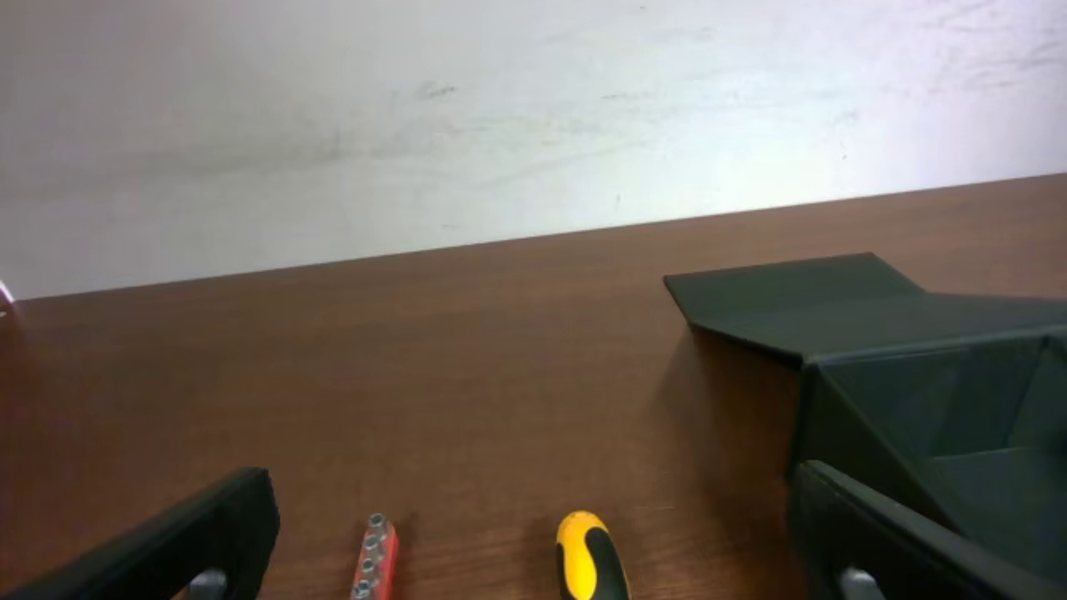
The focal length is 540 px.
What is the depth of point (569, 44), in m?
0.543
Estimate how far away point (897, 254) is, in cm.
52.2
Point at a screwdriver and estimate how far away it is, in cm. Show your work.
Pixel: (587, 557)
Edges: (557, 555), (617, 555)
Span in pixels = 617 - 557 = 60 px
Physical span ≈ 2.7 cm
Depth = focal length * physical span / span in pixels = 540 * 2.7 / 60 = 24.3 cm
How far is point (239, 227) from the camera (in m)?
0.607
